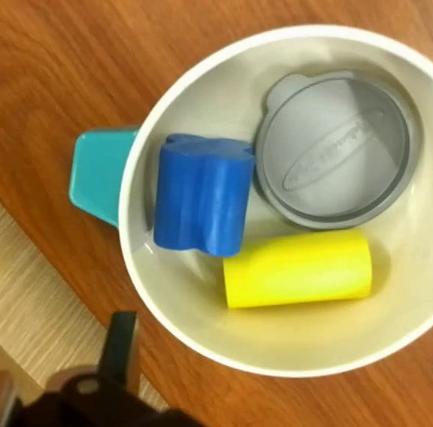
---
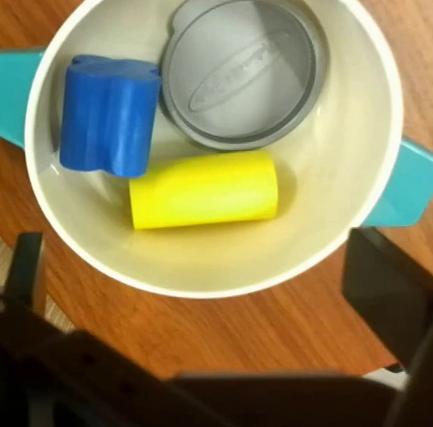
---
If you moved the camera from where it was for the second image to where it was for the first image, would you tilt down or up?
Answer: up
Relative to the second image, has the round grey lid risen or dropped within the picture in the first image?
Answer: dropped
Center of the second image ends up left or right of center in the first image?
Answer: right
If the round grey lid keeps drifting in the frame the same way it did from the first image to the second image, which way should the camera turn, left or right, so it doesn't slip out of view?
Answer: left
